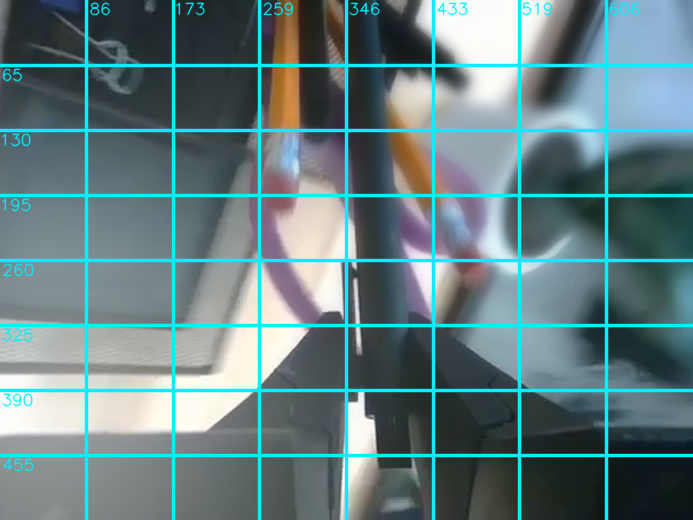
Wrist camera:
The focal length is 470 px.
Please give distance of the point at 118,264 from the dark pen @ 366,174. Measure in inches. ~6.7 in
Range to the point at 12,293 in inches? ~8.0 in
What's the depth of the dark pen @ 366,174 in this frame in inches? ~4.0 in
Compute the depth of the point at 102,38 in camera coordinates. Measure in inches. ~7.1 in
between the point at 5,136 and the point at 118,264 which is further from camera the point at 118,264
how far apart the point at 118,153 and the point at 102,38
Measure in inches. ~1.9 in
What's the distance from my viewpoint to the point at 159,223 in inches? ~8.9 in
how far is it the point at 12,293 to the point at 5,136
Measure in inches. ~2.7 in
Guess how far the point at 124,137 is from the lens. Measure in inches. ~8.0 in
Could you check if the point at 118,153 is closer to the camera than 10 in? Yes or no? yes
